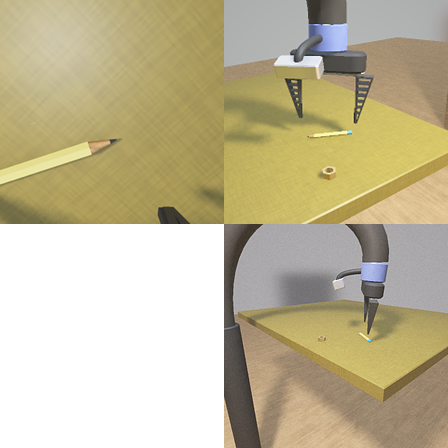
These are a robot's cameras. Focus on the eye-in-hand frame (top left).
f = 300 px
What distance along the pointing axis separates the jaws from the pencil, in inches? No need to be exact. Spell it out.
Answer:
One inch
